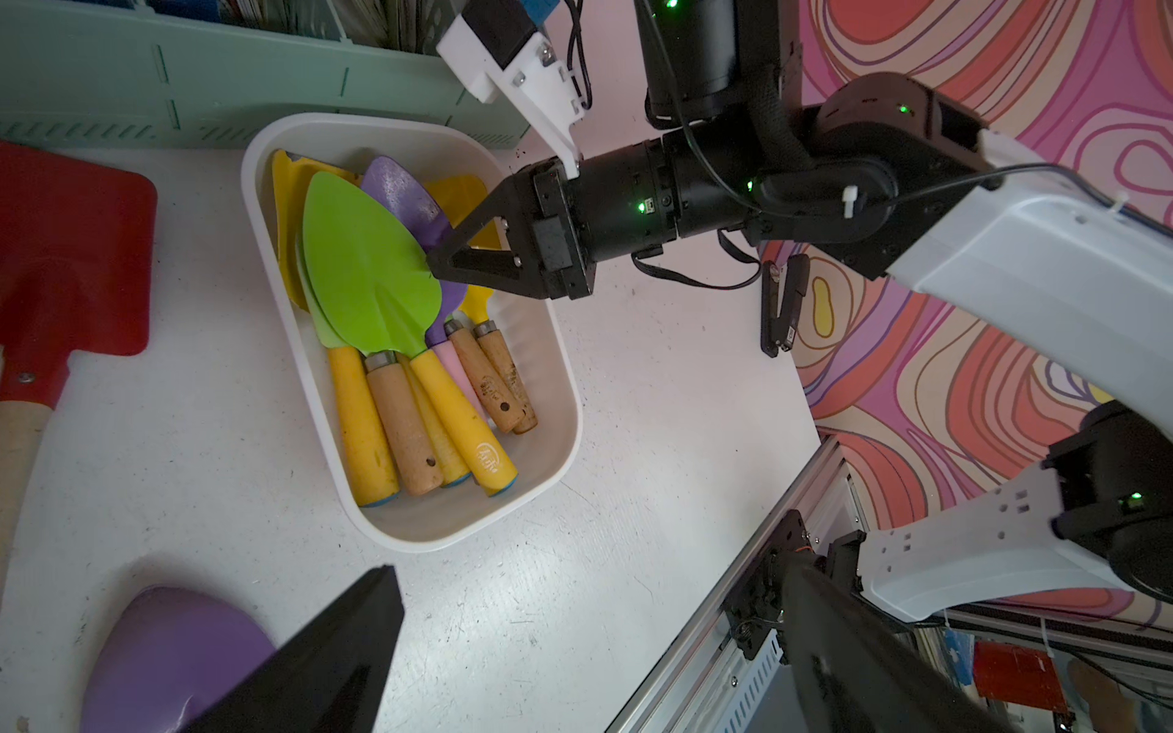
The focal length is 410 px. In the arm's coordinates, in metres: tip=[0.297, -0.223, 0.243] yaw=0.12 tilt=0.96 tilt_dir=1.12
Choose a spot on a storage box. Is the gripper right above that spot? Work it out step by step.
Storage box: at (445, 540)
Going straight down, the gripper lands at: (401, 536)
Offset right in the picture ≈ 0.023 m
Offset up in the picture ≈ -0.004 m
Picture right, in the arm's axes = (cos(yaw), sin(yaw)) = (cos(0.12), sin(0.12)) = (0.993, 0.120)
Picture up, in the arm's axes = (-sin(yaw), cos(yaw)) = (-0.120, 0.993)
Move = offset right × picture right + offset up × picture up = 0.023 × (0.993, 0.120) + (-0.004) × (-0.120, 0.993) = (0.023, -0.001) m
New position = tip + move = (0.297, -0.223) + (0.023, -0.001) = (0.320, -0.224) m
Length of the move = √(0.023² + (-0.001)²) = 0.023 m
Lined up (within 0.02 m)? 0.023 ≥ 0.02, so no
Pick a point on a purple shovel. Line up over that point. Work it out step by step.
Purple shovel: at (165, 653)
Going straight down, the gripper lands at: (401, 536)
Offset right in the picture ≈ -0.088 m
Offset up in the picture ≈ -0.049 m
Picture right, in the arm's axes = (cos(yaw), sin(yaw)) = (cos(0.12), sin(0.12)) = (0.993, 0.120)
Picture up, in the arm's axes = (-sin(yaw), cos(yaw)) = (-0.120, 0.993)
Move = offset right × picture right + offset up × picture up = -0.088 × (0.993, 0.120) + (-0.049) × (-0.120, 0.993) = (-0.082, -0.059) m
New position = tip + move = (0.297, -0.223) + (-0.082, -0.059) = (0.215, -0.282) m
Length of the move = √((-0.082)² + (-0.059)²) = 0.101 m
Lined up before moving (within 0.02 m)? 0.101 ≥ 0.02, so no
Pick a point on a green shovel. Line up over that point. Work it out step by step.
Green shovel: at (367, 266)
Going straight down, the gripper lands at: (401, 536)
Offset right in the picture ≈ -0.035 m
Offset up in the picture ≈ 0.144 m
Picture right, in the arm's axes = (cos(yaw), sin(yaw)) = (cos(0.12), sin(0.12)) = (0.993, 0.120)
Picture up, in the arm's axes = (-sin(yaw), cos(yaw)) = (-0.120, 0.993)
Move = offset right × picture right + offset up × picture up = -0.035 × (0.993, 0.120) + 0.144 × (-0.120, 0.993) = (-0.052, 0.139) m
New position = tip + move = (0.297, -0.223) + (-0.052, 0.139) = (0.245, -0.084) m
Length of the move = √((-0.052)² + 0.139²) = 0.148 m
Lined up before moving (within 0.02 m)? 0.148 ≥ 0.02, so no
